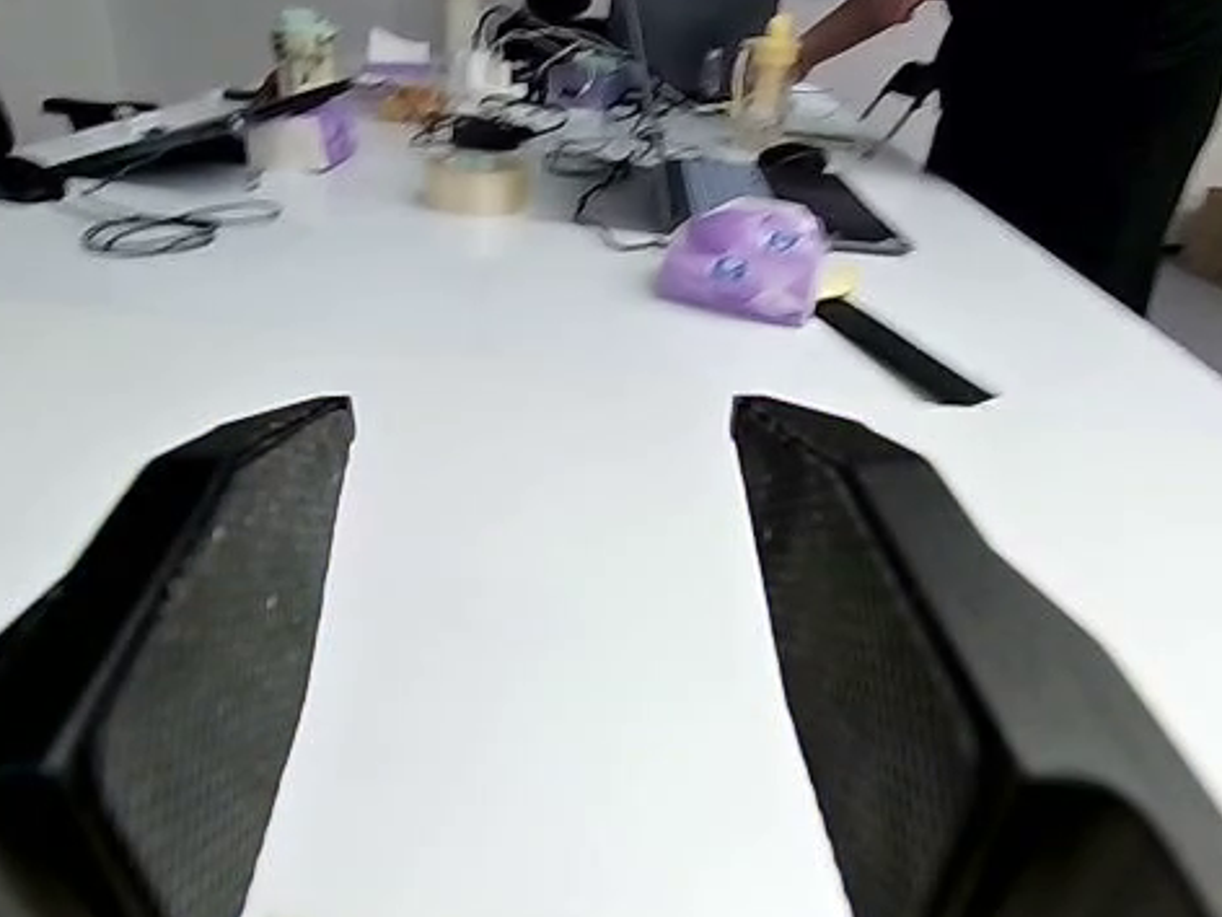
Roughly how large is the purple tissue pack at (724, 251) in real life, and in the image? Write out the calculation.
Physical size ≈ 11.2 cm
Edges: (673, 241), (818, 270)
Size in pixels = √((818 - 673)² + (270 - 241)²) = 148 px
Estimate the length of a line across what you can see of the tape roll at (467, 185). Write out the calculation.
Physical size ≈ 10.5 cm
Edges: (425, 185), (529, 185)
Size in pixels = 529 - 425 = 104 px
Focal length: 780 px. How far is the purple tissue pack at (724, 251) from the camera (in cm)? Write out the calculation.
Distance = focal length × physical size / size in pixels = 780 × 11.2 / 148 = 59.0 cm
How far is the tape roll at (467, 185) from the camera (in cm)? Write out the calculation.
Distance = focal length × physical size / size in pixels = 780 × 10.5 / 104 = 78.8 cm
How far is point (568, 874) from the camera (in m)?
0.226
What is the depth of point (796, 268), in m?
0.572
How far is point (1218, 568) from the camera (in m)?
0.368
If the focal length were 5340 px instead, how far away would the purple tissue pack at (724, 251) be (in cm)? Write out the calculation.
Distance = focal length × physical size / size in pixels = 5340 × 11.2 / 148 = 404.1 cm
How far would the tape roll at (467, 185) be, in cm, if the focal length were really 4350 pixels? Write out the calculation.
Distance = focal length × physical size / size in pixels = 4350 × 10.5 / 104 = 439.2 cm
